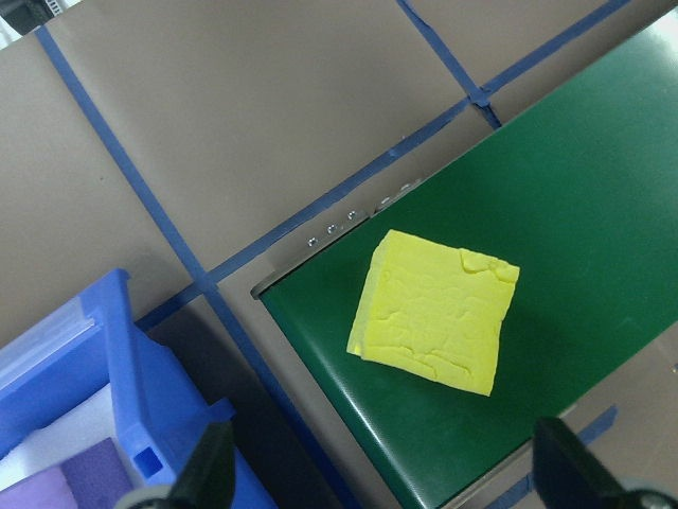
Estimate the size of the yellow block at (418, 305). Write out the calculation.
Actual size ≈ 6.7 cm
Edges: (363, 290), (499, 329)
Apparent size = √((499 - 363)² + (329 - 290)²) = 141 px
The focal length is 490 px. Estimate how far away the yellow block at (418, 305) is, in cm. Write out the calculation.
Depth = focal length · actual size / apparent size = 490 · 6.7 / 141 = 23.3 cm
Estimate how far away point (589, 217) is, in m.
0.28
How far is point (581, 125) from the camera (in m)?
0.29
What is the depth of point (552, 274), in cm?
27.6
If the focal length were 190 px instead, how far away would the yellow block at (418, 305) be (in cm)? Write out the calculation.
Depth = focal length · actual size / apparent size = 190 · 6.7 / 141 = 9.0 cm
